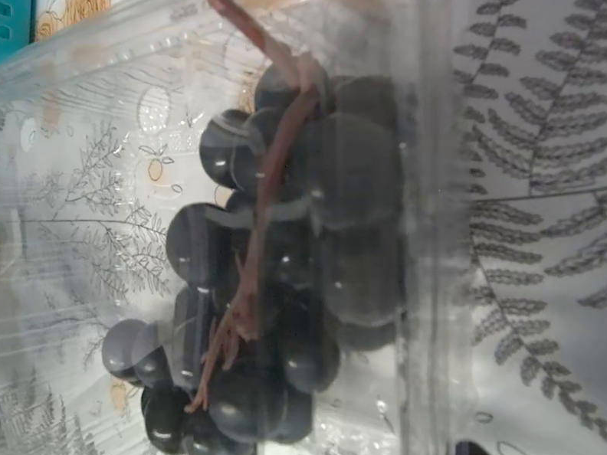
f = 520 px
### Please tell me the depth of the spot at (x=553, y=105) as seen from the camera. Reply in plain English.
The spot at (x=553, y=105) appears at a camera distance of 4.8 inches.

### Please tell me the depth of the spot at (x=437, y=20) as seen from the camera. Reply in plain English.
The spot at (x=437, y=20) appears at a camera distance of 5.3 inches.

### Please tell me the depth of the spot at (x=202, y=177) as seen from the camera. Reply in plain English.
The spot at (x=202, y=177) appears at a camera distance of 7.2 inches.

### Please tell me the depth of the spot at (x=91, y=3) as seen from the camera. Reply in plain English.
The spot at (x=91, y=3) appears at a camera distance of 8.6 inches.

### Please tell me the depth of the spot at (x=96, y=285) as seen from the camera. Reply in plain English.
The spot at (x=96, y=285) appears at a camera distance of 8.8 inches.

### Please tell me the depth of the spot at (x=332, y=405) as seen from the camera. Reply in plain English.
The spot at (x=332, y=405) appears at a camera distance of 6.2 inches.

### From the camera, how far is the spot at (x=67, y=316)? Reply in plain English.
The spot at (x=67, y=316) lies at roughly 9.4 inches from the camera.

